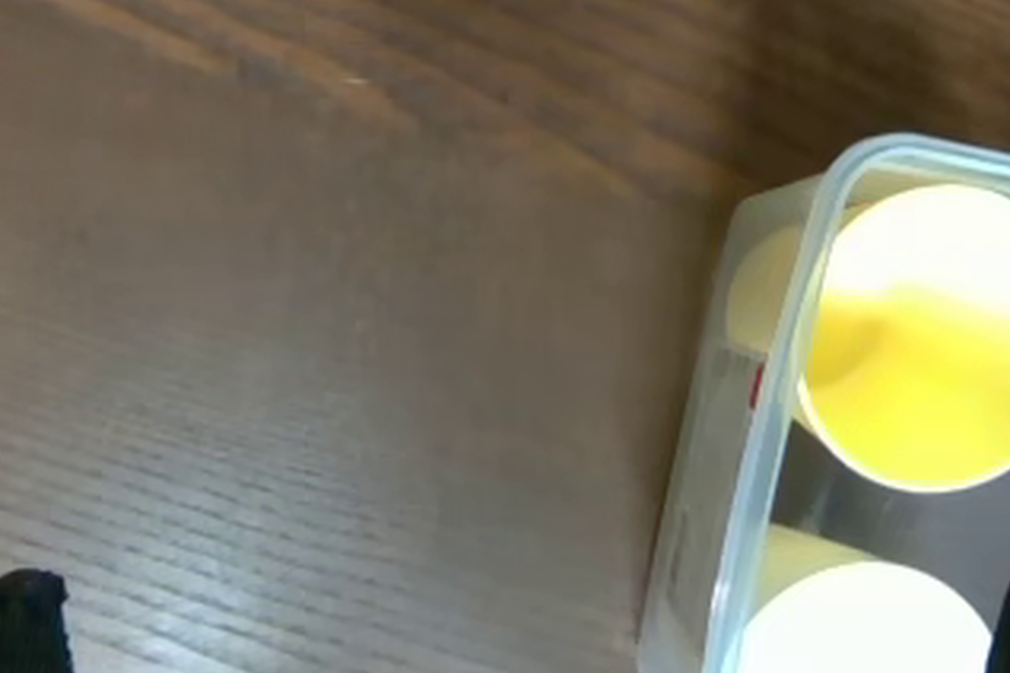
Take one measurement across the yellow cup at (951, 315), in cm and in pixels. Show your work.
Real size ~ 7.9 cm
Edge pixels: (913, 491), (979, 190)
Apparent size = sqrt((979 - 913)**2 + (491 - 190)**2) = 308 px
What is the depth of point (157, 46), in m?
0.312
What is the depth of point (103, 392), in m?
0.313
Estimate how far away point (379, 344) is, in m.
0.324
